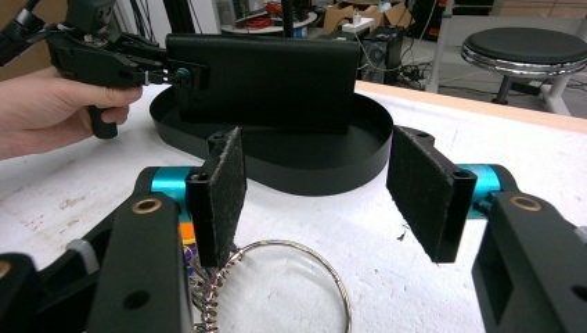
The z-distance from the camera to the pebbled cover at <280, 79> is 307 millimeters.
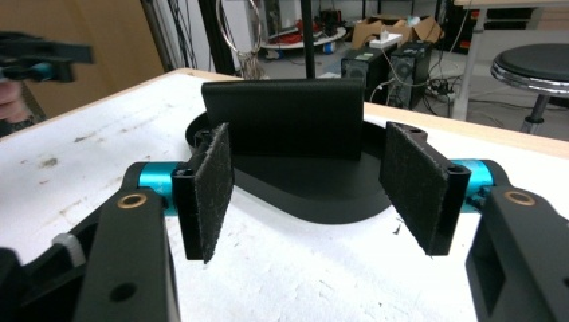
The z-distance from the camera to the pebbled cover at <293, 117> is 336 millimeters.
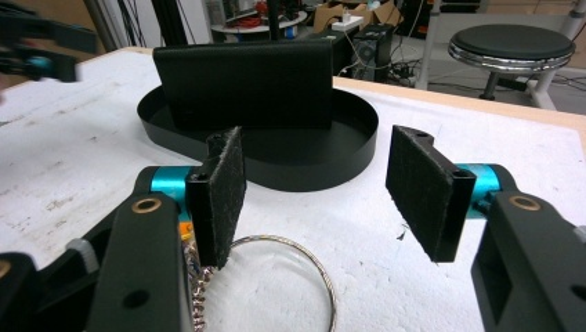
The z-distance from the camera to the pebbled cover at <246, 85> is 321 millimeters.
